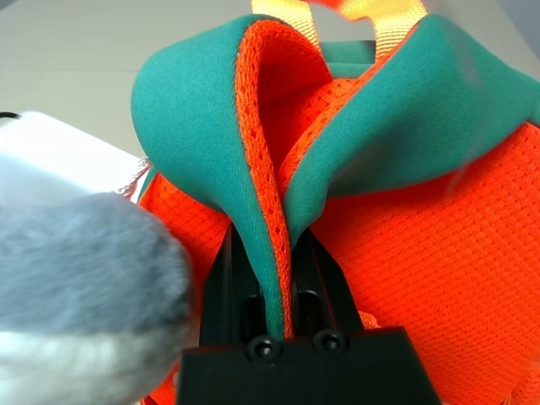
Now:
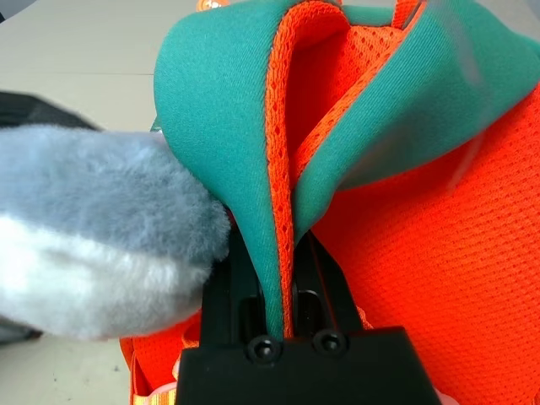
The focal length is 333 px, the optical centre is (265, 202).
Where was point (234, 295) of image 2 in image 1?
on the gripper
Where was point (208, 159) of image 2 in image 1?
moved
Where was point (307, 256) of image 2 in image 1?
on the gripper
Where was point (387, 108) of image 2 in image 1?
moved
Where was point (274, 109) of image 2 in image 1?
moved
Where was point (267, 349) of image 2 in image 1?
on the gripper
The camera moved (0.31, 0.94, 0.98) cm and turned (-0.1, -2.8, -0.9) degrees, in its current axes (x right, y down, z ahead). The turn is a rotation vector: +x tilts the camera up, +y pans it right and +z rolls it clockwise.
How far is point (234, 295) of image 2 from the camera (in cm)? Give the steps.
Same point in image 1: it moves with the camera, so can't triangulate
Depth ≈ 8.3 cm
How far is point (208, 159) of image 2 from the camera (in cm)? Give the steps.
Same point in image 1: it moved, so can't triangulate
Depth ≈ 8.6 cm
